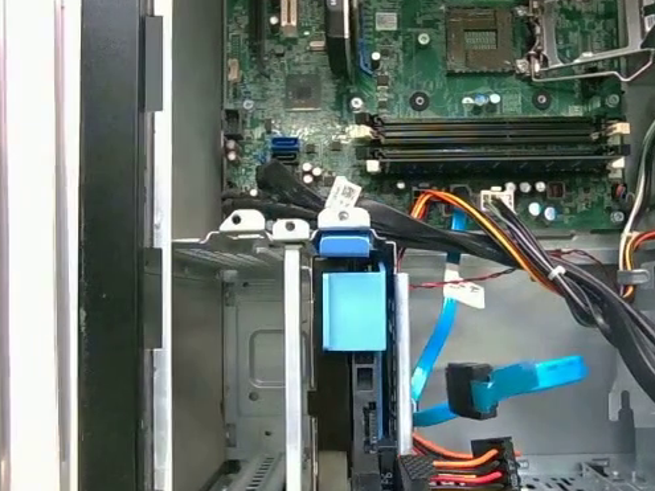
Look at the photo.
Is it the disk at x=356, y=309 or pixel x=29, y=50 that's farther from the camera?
Pixel x=29, y=50.
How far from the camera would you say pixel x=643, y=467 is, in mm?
290 millimetres.
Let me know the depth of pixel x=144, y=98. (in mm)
172 millimetres.
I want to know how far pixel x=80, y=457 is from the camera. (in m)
0.159 metres.
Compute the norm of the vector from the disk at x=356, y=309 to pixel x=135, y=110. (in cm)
9.4 centimetres.
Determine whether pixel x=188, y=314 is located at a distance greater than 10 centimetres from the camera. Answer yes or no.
Yes.
